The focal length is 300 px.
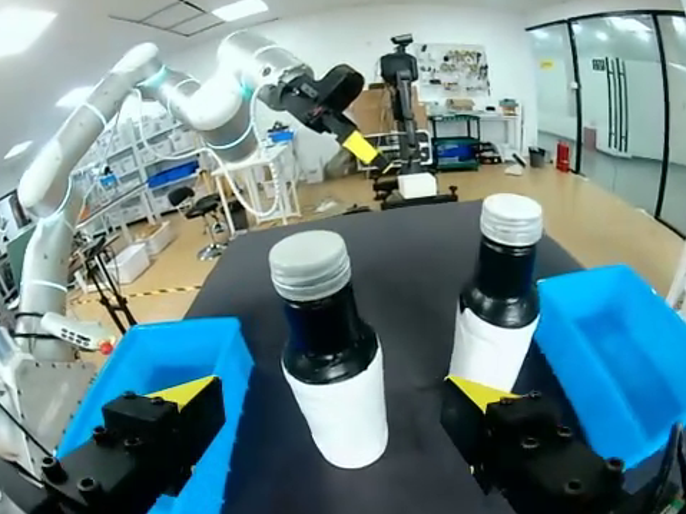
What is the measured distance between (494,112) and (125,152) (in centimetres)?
567.3

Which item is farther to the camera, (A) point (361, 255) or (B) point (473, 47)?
(B) point (473, 47)

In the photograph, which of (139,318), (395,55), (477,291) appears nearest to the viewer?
(477,291)

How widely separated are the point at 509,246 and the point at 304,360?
134mm

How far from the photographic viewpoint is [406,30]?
3272mm

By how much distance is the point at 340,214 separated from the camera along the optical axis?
2.886 meters

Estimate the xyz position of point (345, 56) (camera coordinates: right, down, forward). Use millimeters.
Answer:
(32, -2740, 3475)

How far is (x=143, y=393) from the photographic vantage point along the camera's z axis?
0.294 meters

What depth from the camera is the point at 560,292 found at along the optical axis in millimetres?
286

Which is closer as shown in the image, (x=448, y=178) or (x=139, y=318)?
(x=139, y=318)

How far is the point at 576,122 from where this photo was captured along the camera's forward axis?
2941 millimetres

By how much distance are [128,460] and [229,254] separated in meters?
0.625

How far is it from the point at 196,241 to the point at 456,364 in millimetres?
3100

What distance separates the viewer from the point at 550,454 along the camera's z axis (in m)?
0.045

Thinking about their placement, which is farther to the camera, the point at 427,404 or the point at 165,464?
the point at 427,404

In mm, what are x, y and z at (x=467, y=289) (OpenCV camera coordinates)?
(88, 23, 201)

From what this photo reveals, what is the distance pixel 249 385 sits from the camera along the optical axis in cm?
31.3

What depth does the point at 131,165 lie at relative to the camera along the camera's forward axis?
379.3cm

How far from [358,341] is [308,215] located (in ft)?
9.488

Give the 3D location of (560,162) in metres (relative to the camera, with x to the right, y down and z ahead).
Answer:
(3.088, -1.412, 3.363)

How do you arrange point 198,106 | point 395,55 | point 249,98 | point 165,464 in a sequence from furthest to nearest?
1. point 395,55
2. point 249,98
3. point 198,106
4. point 165,464

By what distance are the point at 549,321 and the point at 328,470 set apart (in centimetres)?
26.9

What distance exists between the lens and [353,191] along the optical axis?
340.9cm
